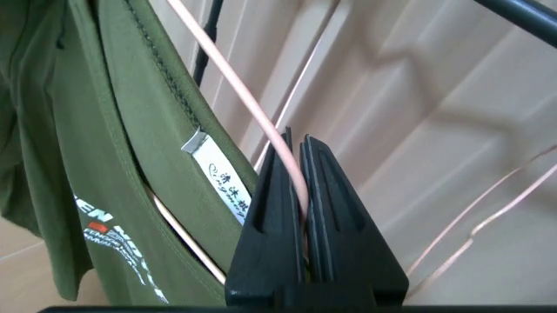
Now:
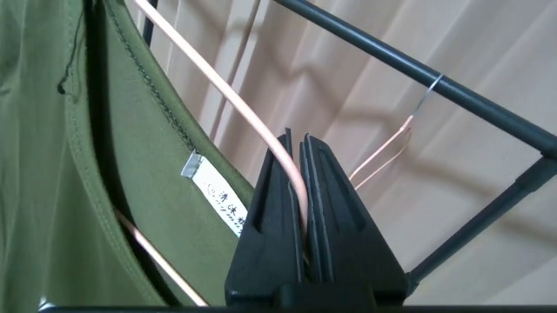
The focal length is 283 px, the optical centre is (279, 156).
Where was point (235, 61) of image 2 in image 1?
[313, 36]
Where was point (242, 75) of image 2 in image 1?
[321, 56]
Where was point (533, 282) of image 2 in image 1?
out of view
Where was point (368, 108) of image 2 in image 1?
[481, 111]
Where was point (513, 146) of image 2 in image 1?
out of view
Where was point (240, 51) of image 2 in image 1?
[321, 25]
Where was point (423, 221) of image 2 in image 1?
[526, 260]
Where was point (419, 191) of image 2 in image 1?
[530, 224]
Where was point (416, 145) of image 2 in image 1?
[541, 167]
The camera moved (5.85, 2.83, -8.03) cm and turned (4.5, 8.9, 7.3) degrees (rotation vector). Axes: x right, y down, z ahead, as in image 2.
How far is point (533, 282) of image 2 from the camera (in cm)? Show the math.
Same point in image 1: out of view, so can't triangulate
Depth ~ 57.2 cm
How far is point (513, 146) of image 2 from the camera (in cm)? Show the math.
Same point in image 1: out of view, so can't triangulate
Depth ~ 49.1 cm
